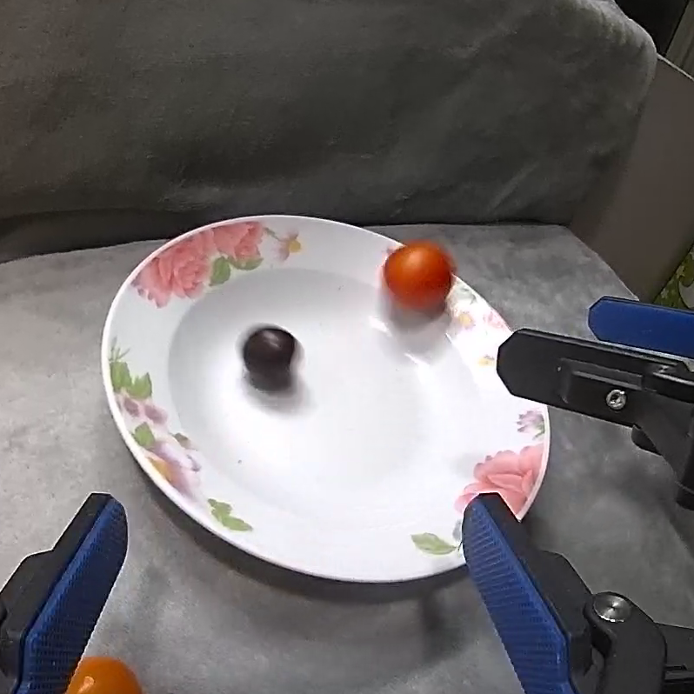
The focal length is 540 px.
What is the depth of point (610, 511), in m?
0.209
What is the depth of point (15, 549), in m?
0.149
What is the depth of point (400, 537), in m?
0.163
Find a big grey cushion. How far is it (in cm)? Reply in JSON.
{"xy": [132, 59], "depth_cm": 19.2}
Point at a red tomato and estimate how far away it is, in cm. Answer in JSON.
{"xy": [419, 274], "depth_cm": 22.9}
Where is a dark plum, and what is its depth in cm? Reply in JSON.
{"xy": [269, 357], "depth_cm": 20.6}
